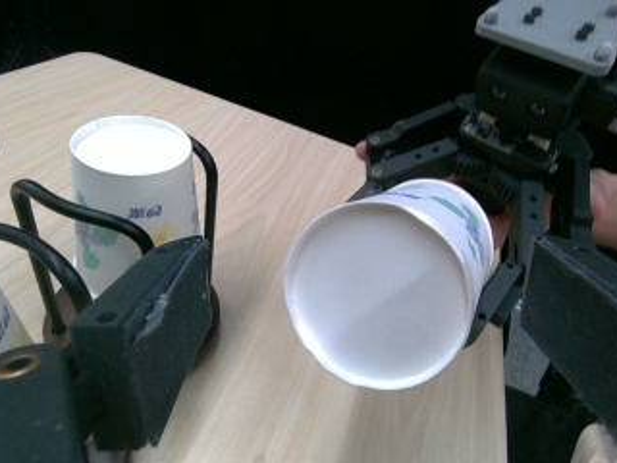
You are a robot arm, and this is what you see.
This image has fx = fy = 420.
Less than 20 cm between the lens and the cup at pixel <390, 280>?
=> yes
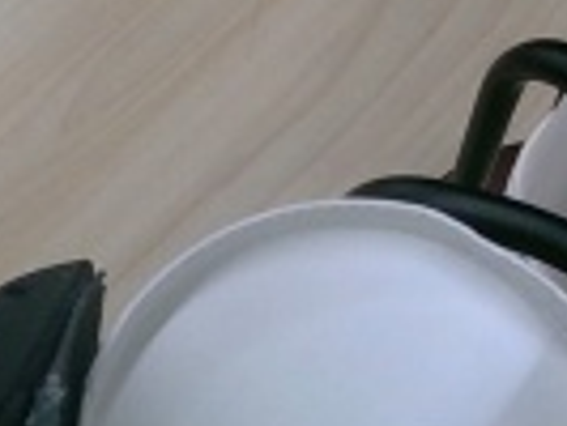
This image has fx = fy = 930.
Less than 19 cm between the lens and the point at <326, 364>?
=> yes
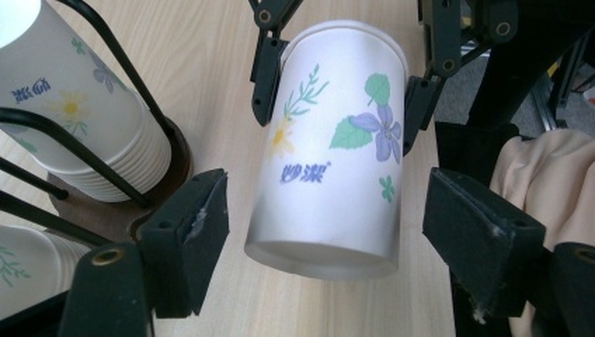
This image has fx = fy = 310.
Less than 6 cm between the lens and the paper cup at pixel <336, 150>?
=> no
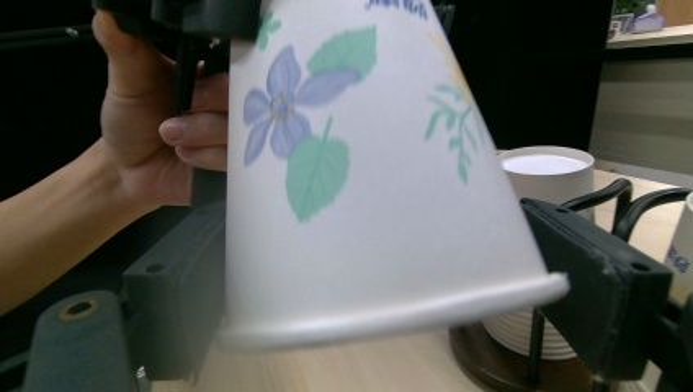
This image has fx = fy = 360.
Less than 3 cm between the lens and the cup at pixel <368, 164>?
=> no
